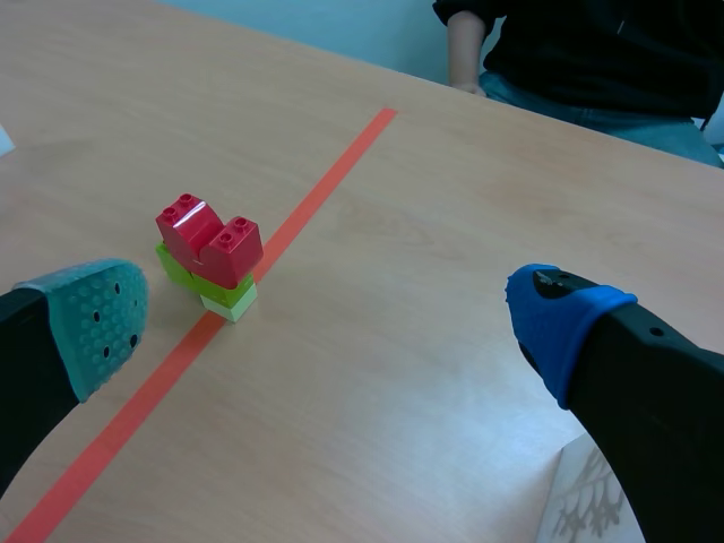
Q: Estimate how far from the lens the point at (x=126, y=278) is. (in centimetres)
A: 10.1 cm
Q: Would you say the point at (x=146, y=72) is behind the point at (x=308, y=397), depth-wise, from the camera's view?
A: yes
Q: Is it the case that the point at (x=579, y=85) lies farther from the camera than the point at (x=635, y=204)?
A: yes
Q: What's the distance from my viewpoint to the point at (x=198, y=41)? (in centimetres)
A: 64.7 cm
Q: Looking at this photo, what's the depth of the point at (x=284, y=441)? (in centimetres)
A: 30.9 cm
